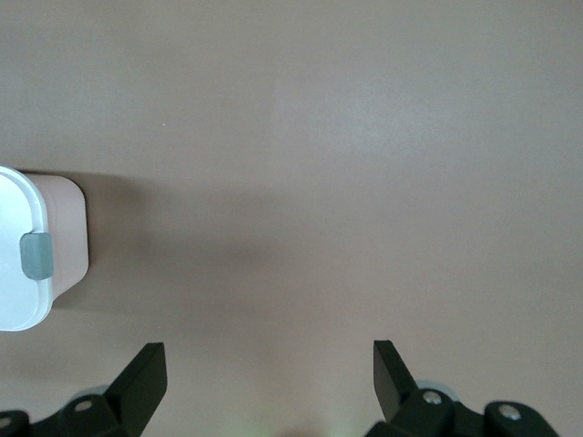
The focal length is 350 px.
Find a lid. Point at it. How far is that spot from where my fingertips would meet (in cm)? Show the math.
Where the fingertips would meet: pixel (270, 348), depth ~ 16.4 cm
Lid: pixel (25, 237), depth ~ 47.1 cm
Forward = object depth - fingertip depth = 47.1 - 16.4 = 30.7 cm
Right of the fingertips ~ -35.2 cm
Down from the fingertips ~ -3.7 cm
Total distance = sqrt(forward**2 + right**2 + down**2) = sqrt(30.7**2 + (-35.2)**2 + (-3.7)**2) = 46.9 cm
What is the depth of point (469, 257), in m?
0.60
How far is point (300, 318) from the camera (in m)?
0.64
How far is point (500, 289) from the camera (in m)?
0.60
